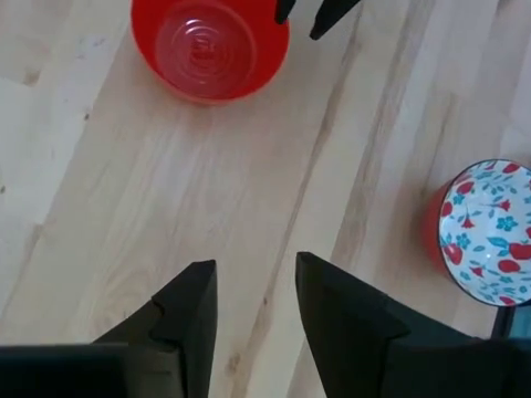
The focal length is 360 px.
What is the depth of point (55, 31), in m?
0.284
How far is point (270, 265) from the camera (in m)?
0.305
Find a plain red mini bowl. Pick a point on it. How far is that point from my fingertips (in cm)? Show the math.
Where the fingertips would meet: pixel (252, 265), depth ≈ 11.0 cm
Plain red mini bowl: pixel (212, 42), depth ≈ 30.4 cm
Forward = object depth − fingertip depth = 30.4 − 11.0 = 19.4 cm
Right of the fingertips ≈ -1.6 cm
Down from the fingertips ≈ -15.6 cm
Total distance = √(forward² + right² + down²) = √(19.4² + (-1.6)² + (-15.6)²) = 24.9 cm
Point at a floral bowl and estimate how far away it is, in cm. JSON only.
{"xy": [490, 230], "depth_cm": 33.1}
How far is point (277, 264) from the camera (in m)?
0.306
